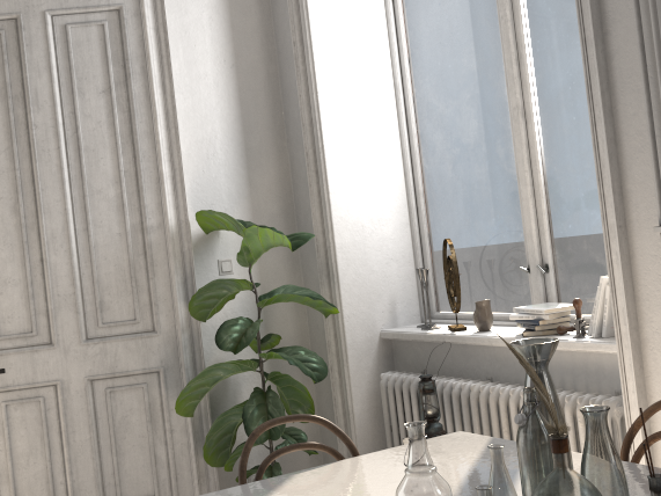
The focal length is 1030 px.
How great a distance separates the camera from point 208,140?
16.8 ft

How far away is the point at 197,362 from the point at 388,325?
3.17 feet

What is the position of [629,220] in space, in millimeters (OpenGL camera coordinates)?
(982, 90, -3388)

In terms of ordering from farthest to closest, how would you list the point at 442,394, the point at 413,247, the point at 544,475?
the point at 413,247
the point at 442,394
the point at 544,475

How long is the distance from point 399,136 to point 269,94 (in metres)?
0.71

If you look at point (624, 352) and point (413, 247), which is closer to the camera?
point (624, 352)

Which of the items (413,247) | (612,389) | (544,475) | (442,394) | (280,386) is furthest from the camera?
(413,247)

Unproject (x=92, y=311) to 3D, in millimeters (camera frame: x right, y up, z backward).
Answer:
(-1153, -304, -4964)

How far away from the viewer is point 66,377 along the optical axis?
4.93 meters

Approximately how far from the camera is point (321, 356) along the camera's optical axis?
17.3 ft

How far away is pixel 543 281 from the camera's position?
4.49 metres

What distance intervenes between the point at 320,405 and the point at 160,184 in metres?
1.40

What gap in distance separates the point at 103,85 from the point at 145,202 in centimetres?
61

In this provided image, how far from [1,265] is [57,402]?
708 millimetres

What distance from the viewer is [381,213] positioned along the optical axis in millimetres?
5179

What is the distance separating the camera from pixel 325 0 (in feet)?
16.6

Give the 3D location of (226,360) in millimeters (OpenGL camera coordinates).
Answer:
(-517, -559, -5112)

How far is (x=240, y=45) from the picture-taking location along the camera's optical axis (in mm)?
5222

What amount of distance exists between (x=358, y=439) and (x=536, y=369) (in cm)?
279

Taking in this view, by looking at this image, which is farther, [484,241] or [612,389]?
[484,241]

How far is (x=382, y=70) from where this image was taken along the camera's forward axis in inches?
206

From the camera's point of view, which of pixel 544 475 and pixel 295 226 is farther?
pixel 295 226

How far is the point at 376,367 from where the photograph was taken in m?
5.12
